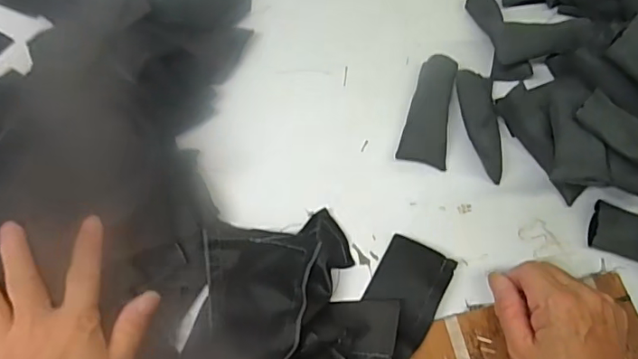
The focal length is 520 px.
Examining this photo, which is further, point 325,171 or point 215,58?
point 215,58

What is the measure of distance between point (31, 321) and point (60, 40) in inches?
10.95

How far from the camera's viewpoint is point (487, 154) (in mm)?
411

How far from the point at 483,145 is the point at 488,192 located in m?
0.040

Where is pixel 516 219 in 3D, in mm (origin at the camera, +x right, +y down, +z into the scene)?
(162, 32, 406)

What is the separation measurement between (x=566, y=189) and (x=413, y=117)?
142 mm

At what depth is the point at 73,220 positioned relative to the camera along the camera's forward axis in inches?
15.61

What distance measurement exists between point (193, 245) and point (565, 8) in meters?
0.406

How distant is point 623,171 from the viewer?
355mm

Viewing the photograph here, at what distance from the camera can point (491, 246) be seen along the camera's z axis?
398mm

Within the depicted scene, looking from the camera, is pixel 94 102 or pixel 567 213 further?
pixel 94 102

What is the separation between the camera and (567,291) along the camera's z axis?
316mm

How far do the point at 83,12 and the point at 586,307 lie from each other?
502 mm

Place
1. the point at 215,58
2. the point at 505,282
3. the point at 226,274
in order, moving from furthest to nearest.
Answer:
the point at 215,58
the point at 226,274
the point at 505,282

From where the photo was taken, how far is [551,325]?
307 mm

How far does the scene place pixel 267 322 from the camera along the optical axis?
367mm

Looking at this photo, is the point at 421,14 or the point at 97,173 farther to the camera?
the point at 421,14

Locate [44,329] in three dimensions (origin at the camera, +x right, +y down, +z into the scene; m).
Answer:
(-0.166, 0.092, 0.360)

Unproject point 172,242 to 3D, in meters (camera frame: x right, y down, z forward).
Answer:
(-0.105, 0.045, 0.407)

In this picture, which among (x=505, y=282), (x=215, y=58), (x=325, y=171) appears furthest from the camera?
(x=215, y=58)

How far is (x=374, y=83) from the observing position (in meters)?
0.477

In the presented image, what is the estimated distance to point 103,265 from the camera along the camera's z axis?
387mm

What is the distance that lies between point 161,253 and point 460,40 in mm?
321
